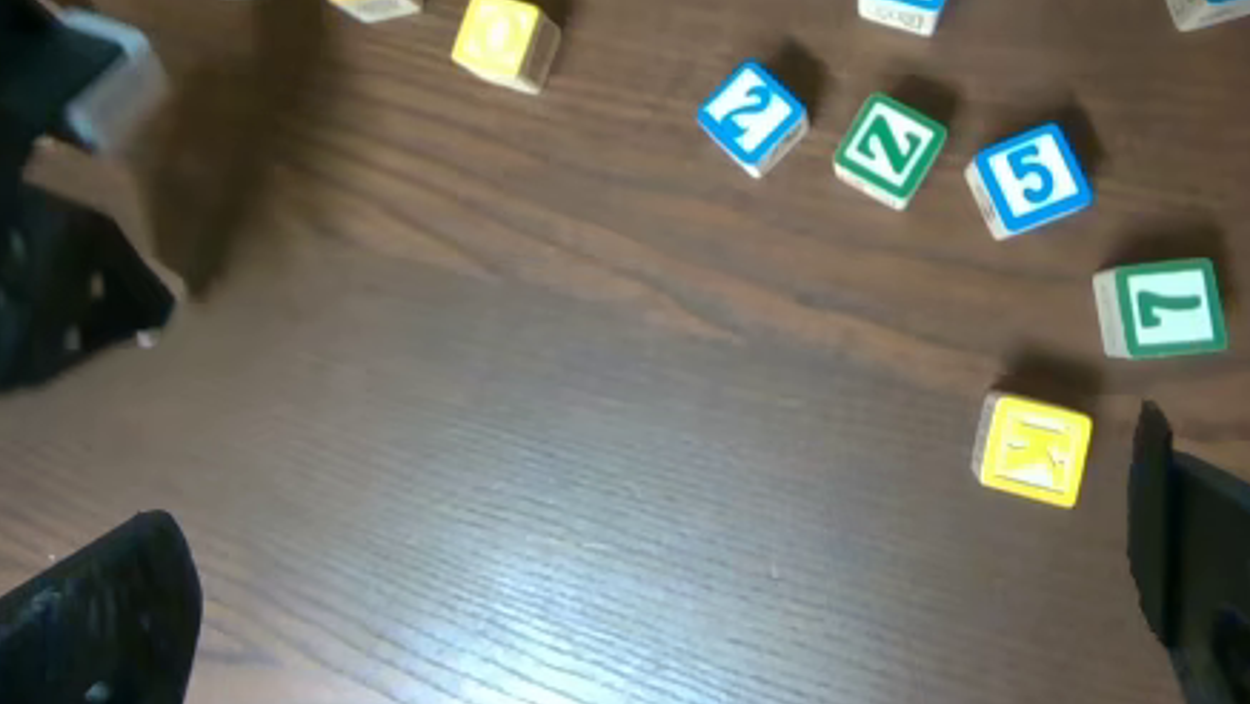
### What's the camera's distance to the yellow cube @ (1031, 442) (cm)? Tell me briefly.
From the lens, the yellow cube @ (1031, 442) is about 30.4 cm away.

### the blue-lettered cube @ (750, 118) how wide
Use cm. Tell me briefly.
The blue-lettered cube @ (750, 118) is approximately 3.4 cm in width.

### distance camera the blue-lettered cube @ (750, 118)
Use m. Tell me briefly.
The depth of the blue-lettered cube @ (750, 118) is 0.338 m.

